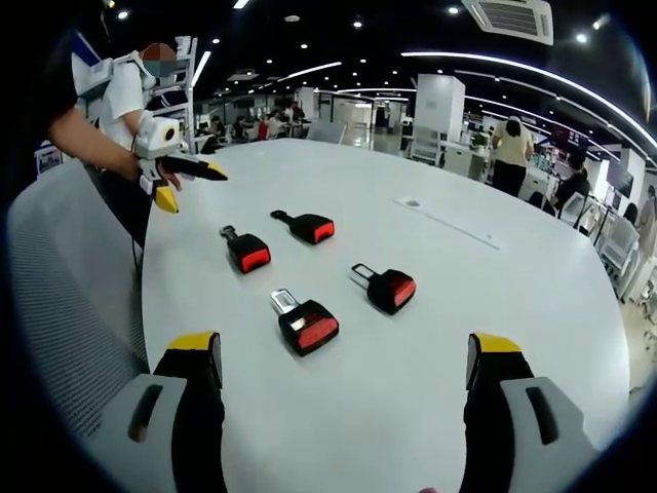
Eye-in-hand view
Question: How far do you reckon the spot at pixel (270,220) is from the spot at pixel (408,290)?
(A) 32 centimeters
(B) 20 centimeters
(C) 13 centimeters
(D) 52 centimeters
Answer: A

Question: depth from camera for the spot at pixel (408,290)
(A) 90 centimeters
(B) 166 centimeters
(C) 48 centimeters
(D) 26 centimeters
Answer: D

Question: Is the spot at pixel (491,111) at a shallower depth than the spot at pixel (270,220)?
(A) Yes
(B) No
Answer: B

